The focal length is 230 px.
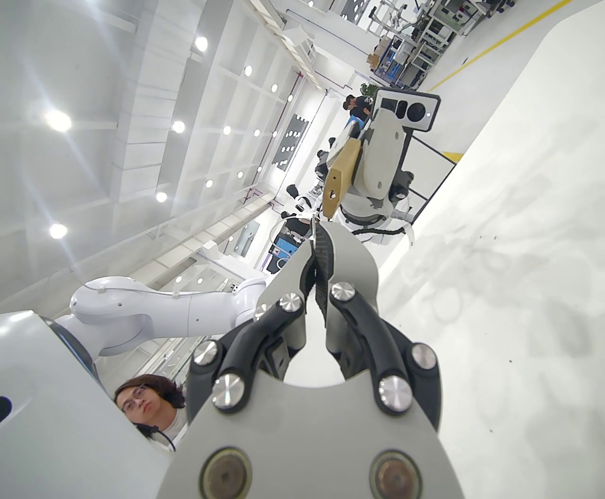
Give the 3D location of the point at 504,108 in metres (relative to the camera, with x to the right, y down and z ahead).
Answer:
(0.344, -0.220, 0.371)

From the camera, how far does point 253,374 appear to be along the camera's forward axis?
0.206 feet

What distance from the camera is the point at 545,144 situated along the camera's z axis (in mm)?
252

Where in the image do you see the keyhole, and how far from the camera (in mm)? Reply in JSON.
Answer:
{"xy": [333, 190], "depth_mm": 142}

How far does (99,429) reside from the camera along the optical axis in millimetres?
241

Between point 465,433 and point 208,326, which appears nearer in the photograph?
point 465,433

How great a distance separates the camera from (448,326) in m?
0.26

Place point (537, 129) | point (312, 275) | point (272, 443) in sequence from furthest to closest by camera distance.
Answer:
1. point (537, 129)
2. point (312, 275)
3. point (272, 443)

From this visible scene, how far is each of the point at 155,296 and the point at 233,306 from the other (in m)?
0.16

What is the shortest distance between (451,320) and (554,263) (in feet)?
0.39

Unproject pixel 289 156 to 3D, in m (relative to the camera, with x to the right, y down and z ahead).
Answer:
(-0.415, -2.159, 6.095)

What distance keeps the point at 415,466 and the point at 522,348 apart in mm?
206

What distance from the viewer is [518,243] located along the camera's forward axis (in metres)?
0.23

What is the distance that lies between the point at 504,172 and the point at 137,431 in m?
0.64

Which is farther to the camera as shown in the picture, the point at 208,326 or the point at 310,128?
the point at 310,128

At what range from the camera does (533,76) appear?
328 mm

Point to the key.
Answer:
(313, 225)

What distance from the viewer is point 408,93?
0.22 metres

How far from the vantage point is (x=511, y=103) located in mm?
357
